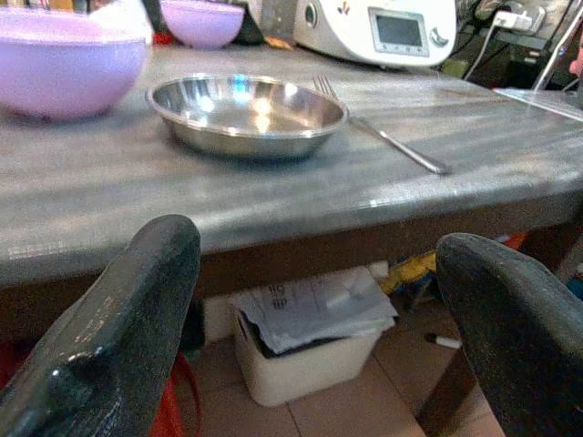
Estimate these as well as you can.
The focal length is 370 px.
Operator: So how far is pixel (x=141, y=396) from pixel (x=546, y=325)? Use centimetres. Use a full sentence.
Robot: A string stretched from pixel (x=141, y=396) to pixel (x=546, y=325) would measure 7.2 centimetres.
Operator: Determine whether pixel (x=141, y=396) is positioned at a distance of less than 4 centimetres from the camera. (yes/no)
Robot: No
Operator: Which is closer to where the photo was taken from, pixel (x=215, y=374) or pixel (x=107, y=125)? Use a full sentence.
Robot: Measured from the camera, the closer of pixel (x=215, y=374) and pixel (x=107, y=125) is pixel (x=107, y=125).
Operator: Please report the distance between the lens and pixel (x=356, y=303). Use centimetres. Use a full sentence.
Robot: Seen from the camera, pixel (x=356, y=303) lies at a depth of 79.2 centimetres.
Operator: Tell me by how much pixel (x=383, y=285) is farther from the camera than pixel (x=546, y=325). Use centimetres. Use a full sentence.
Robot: The additional distance from the camera to pixel (x=383, y=285), beyond pixel (x=546, y=325), is 89.4 centimetres.
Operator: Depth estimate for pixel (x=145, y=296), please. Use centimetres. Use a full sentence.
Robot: The camera sees pixel (x=145, y=296) at a depth of 6.5 centimetres.
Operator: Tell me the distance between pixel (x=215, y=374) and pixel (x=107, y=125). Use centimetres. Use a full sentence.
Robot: The straight-line distance between pixel (x=215, y=374) and pixel (x=107, y=125) is 75.9 centimetres.
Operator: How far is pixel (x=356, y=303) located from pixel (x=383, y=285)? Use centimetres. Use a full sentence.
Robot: A string stretched from pixel (x=356, y=303) to pixel (x=383, y=285) would measure 19.0 centimetres.
